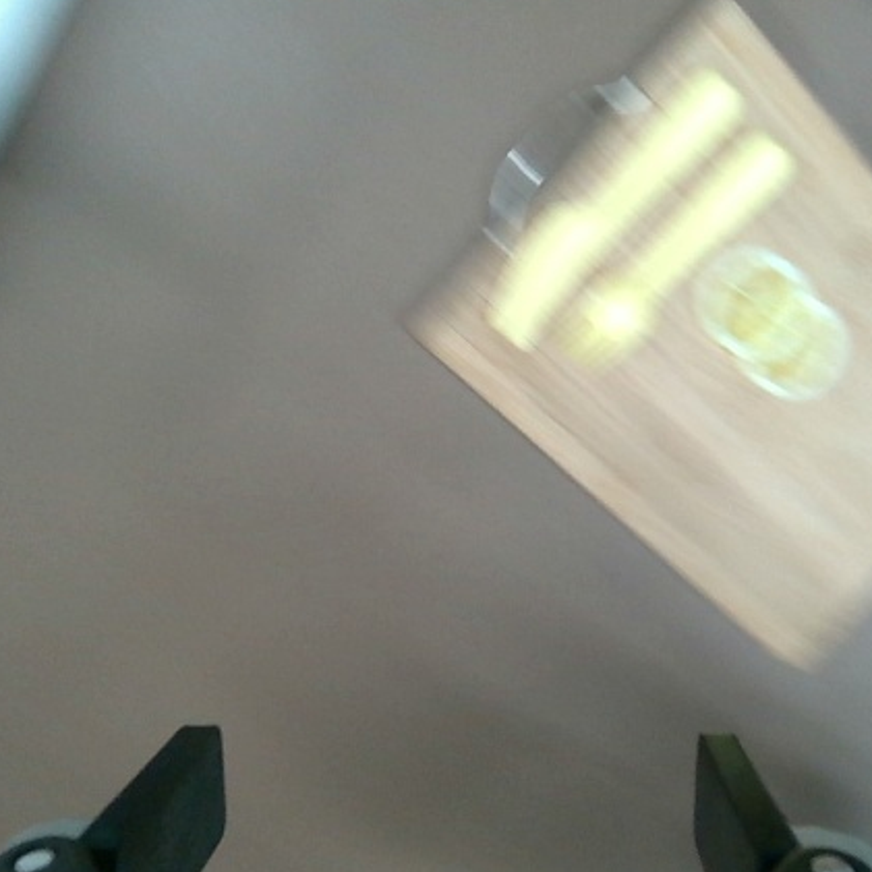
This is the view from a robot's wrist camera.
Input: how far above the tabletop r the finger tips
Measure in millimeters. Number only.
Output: 312
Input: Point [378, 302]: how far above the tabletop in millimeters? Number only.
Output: 0
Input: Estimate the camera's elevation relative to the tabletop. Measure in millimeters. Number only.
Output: 451
